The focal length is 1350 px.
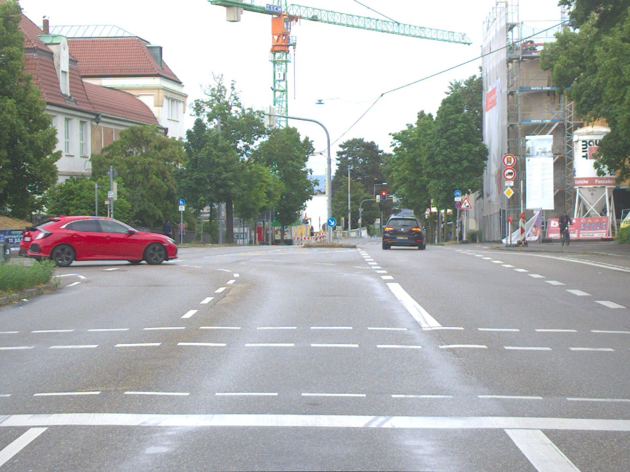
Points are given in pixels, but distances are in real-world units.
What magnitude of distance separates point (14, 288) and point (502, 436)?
16036 millimetres

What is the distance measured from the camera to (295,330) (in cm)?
1653

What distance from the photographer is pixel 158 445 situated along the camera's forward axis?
852 cm

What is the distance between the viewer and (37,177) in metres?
68.6

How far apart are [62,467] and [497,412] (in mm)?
3597

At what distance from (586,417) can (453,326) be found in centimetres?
718

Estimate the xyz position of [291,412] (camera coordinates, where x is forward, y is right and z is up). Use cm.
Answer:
(1002, -17, -130)

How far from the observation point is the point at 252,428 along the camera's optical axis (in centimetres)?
918

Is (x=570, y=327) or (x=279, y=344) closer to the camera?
(x=279, y=344)

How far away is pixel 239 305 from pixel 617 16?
3896 cm

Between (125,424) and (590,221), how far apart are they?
70.1 m

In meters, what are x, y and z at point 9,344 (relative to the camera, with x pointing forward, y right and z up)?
(15.25, -3.45, -1.22)

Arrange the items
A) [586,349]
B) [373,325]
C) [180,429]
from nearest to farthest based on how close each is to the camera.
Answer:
[180,429] < [586,349] < [373,325]

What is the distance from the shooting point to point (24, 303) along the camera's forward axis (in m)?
22.5

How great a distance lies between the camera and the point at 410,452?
8.29 meters

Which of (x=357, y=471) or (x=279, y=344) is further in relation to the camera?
(x=279, y=344)

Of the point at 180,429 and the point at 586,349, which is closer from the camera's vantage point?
the point at 180,429

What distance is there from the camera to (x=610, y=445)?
8.71 metres

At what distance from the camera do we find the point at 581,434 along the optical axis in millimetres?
9139

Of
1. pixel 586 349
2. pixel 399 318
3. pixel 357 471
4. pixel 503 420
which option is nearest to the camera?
pixel 357 471

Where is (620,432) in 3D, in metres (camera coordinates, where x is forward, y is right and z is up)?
(9.25, 2.09, -1.34)

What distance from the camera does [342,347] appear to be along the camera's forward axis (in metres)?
14.5

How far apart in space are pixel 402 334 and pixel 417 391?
502cm
